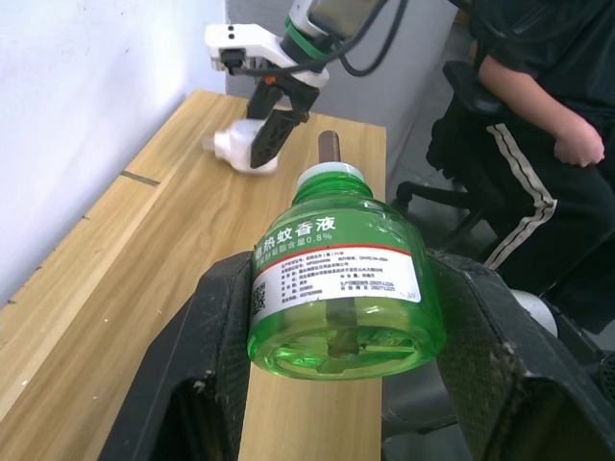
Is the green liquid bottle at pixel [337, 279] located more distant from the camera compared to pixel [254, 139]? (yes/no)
no

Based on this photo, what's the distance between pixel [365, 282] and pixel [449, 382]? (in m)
approximately 0.030m

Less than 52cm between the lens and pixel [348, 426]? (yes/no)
yes

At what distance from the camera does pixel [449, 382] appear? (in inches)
approximately 3.0in

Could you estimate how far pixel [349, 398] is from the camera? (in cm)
approximately 27.9cm

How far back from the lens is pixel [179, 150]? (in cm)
approximately 46.1cm

